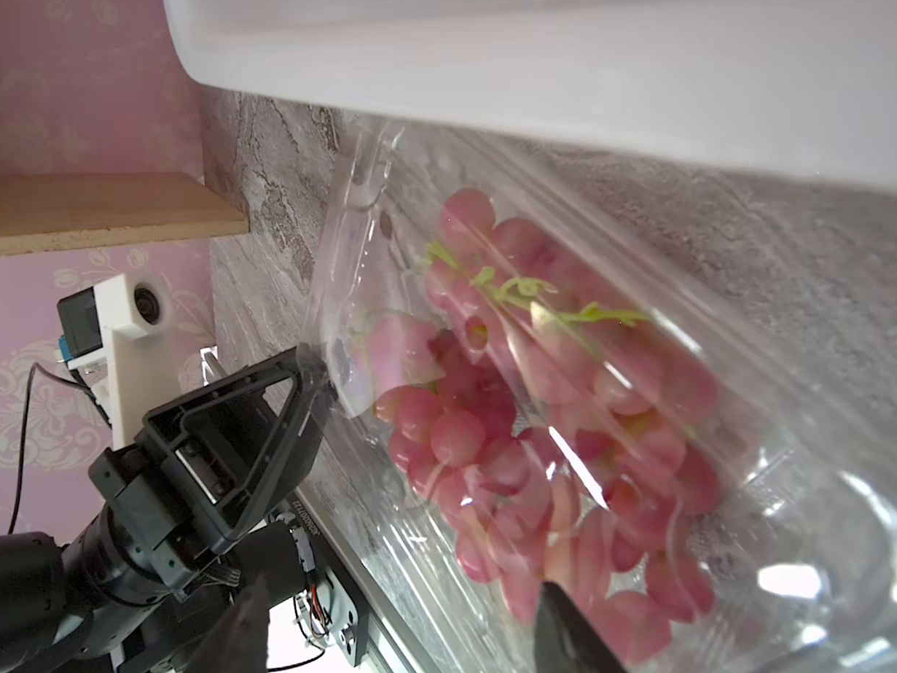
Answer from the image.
Depth-wise, along the approach, the container at x=711, y=491 lies in front of the fingers by five centimetres.
To be aimed dead at the white basket at x=886, y=60, I should move in my camera view up.
To grasp the white basket at x=886, y=60, the jaws have to slide right.
In the left-right direction, the container at x=711, y=491 is displaced from the claw by ten centimetres right.
As far as I can tell, the white basket at x=886, y=60 is four centimetres from the camera.
